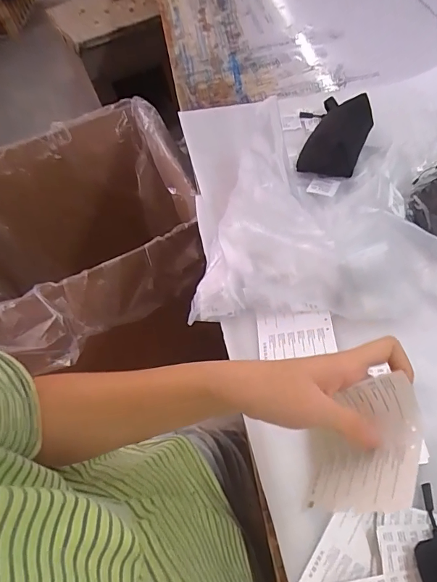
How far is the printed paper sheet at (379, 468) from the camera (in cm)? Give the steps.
Opposite edges: (369, 377), (369, 512)
Actual span ≈ 9.3 cm
Span in pixels = 512 - 377 = 135 px
Focal length ≈ 410 px
Distance from the camera = focal length × actual span / span in pixels = 410 × 9.3 / 135 = 28.2 cm
